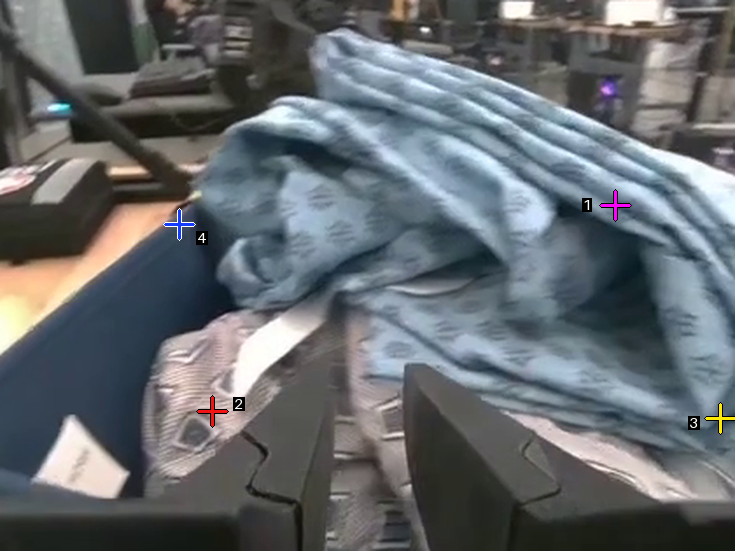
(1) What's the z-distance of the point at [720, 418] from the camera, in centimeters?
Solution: 17.3 cm
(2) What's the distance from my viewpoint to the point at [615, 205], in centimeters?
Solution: 17.6 cm
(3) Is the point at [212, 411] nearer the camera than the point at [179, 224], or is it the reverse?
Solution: the point at [212, 411]
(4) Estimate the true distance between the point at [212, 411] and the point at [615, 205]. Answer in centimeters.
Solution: 16.2 cm
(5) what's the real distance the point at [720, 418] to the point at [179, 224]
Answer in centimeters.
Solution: 23.7 cm
